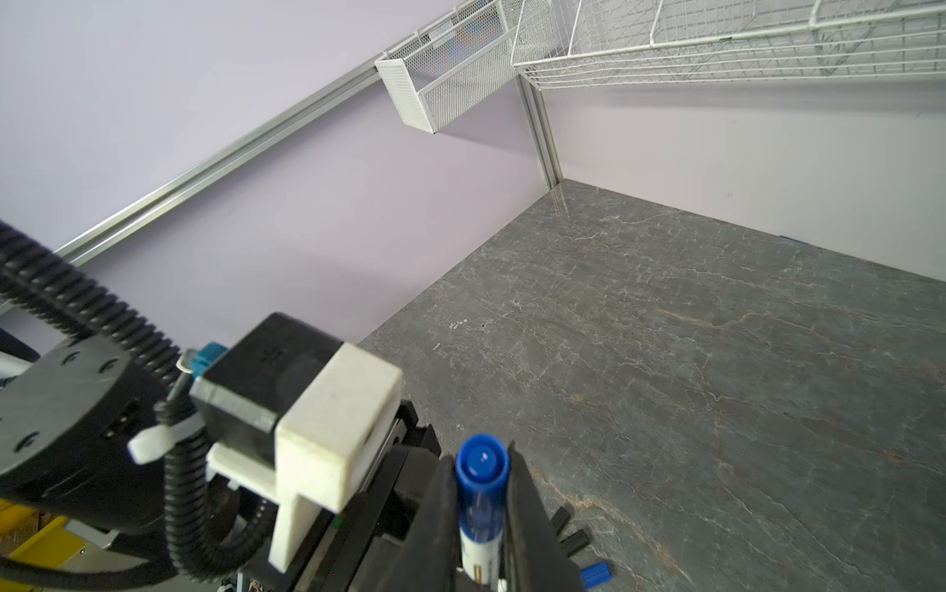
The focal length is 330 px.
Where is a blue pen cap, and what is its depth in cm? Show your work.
Pixel: (481, 457)
Endpoints: (459, 488), (506, 488)
Apparent span = 506 - 459 = 47 px
True span ≈ 1.1 cm
Depth = focal length × true span / apparent span = 330 × 1.1 / 47 = 7.7 cm
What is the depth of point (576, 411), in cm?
42.0
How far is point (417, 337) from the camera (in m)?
0.64
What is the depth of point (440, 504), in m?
0.07
